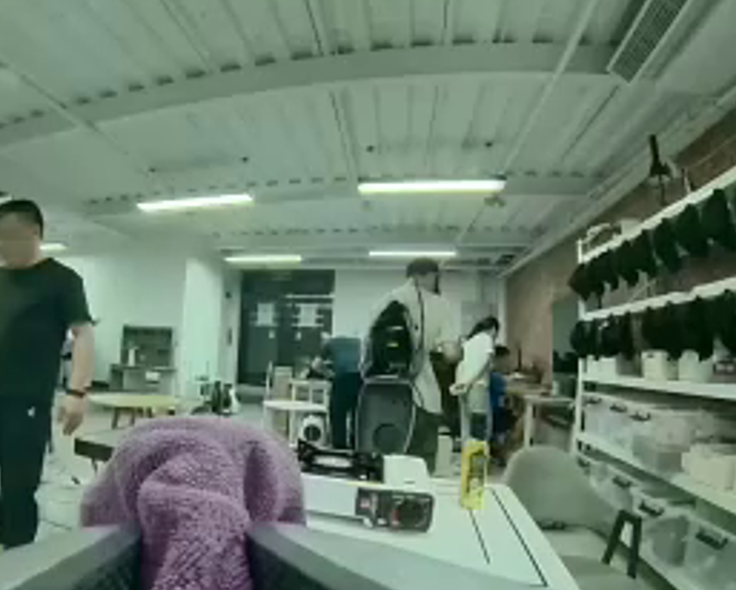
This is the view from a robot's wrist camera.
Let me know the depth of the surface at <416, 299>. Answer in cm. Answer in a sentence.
From the viewpoint of this photo, the surface at <416, 299> is 236.6cm away.

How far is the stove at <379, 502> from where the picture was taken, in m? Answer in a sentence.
The camera is separated from the stove at <379, 502> by 0.781m.

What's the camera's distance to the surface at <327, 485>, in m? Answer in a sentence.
Looking through the camera, the surface at <327, 485> is about 0.787m away.

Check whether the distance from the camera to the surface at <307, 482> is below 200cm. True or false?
true

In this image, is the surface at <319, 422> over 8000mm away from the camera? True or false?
false

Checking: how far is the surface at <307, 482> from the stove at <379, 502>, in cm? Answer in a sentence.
The segment joining the surface at <307, 482> and the stove at <379, 502> has a length of 13.7cm.

